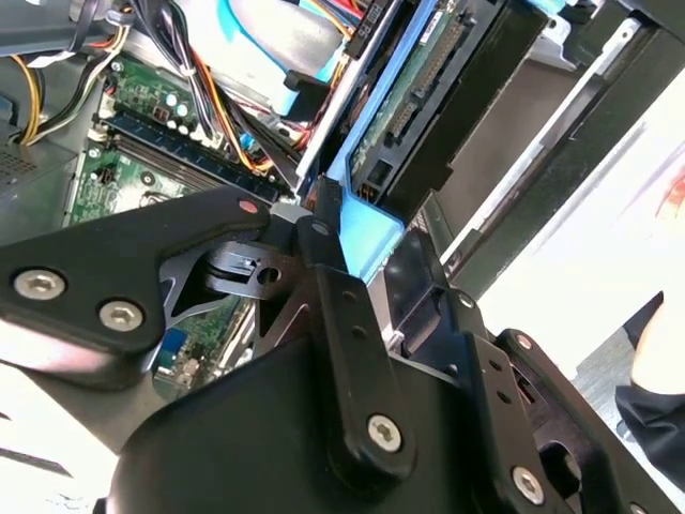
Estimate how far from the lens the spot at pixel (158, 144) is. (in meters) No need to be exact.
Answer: 0.30
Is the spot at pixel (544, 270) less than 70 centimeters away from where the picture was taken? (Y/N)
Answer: Y
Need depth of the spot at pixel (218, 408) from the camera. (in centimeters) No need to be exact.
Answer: 6
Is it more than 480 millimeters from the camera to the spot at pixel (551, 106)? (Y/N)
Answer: N
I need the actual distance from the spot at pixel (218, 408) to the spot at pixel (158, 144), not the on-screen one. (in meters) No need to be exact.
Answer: 0.29
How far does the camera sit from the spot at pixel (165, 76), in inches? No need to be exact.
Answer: 12
